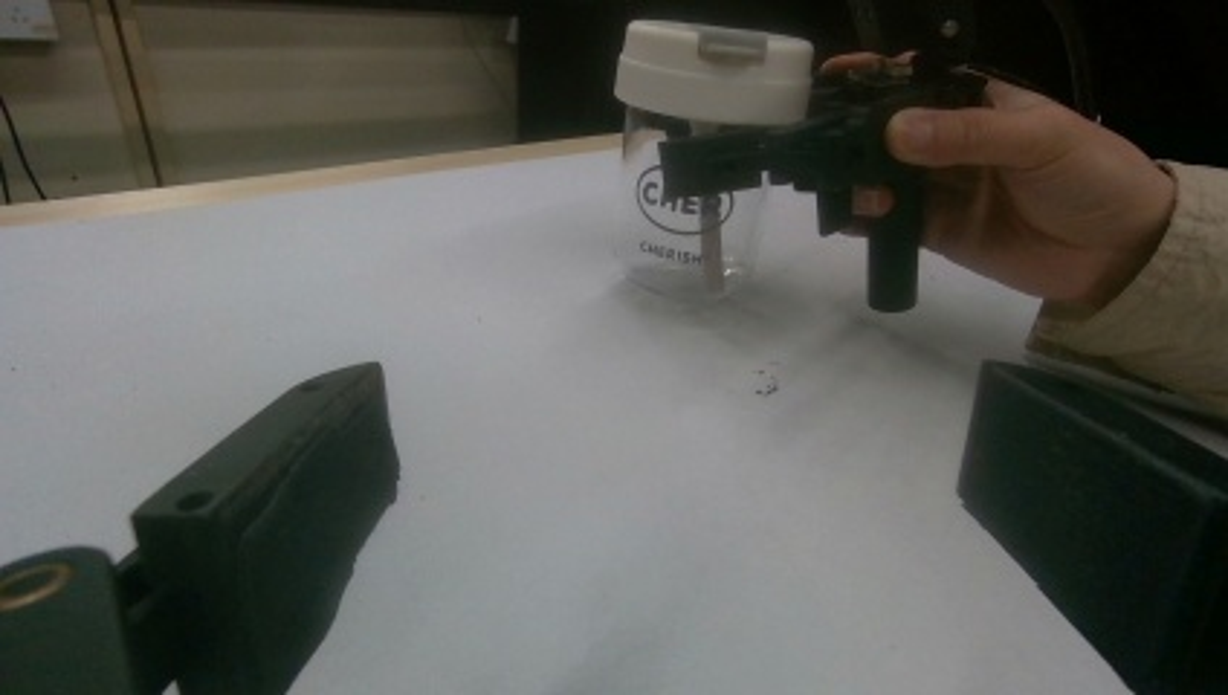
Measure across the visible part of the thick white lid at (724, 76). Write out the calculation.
Actual size ≈ 7.7 cm
Edge pixels: (621, 63), (810, 87)
Size in pixels = √((810 - 621)² + (87 - 63)²) = 191 px
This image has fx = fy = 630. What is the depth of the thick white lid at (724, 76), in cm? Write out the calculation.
Distance from the camera = focal length × actual size / size in pixels = 630 × 7.7 / 191 = 25.4 cm
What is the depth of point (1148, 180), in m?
0.239
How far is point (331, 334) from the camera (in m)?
0.255
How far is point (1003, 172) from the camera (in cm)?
24.9
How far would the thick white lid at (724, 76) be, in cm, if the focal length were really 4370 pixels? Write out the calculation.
Distance from the camera = focal length × actual size / size in pixels = 4370 × 7.7 / 191 = 176.2 cm
